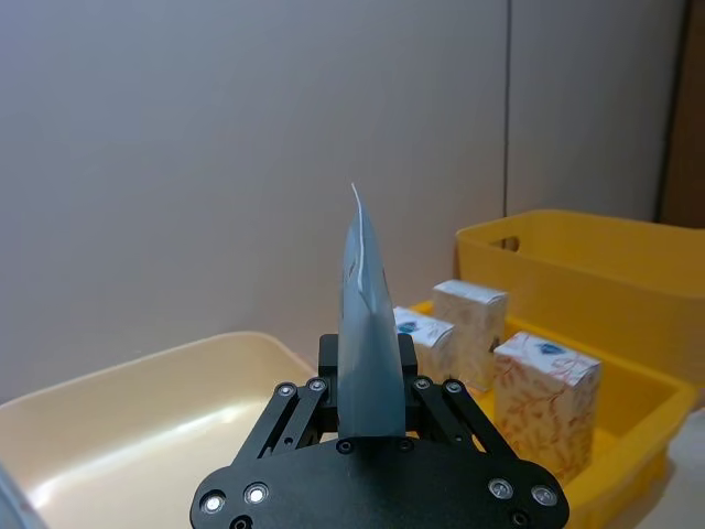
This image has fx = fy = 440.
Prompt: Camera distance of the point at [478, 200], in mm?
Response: 576 millimeters

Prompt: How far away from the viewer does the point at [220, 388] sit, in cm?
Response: 41.8 centimeters

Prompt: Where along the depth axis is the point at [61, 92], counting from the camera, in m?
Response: 0.309 meters

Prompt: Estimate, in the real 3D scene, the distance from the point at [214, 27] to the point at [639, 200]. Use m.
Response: 0.808 meters

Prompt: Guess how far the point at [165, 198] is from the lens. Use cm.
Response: 36.5 centimeters

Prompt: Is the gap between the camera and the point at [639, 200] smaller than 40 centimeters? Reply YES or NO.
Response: NO

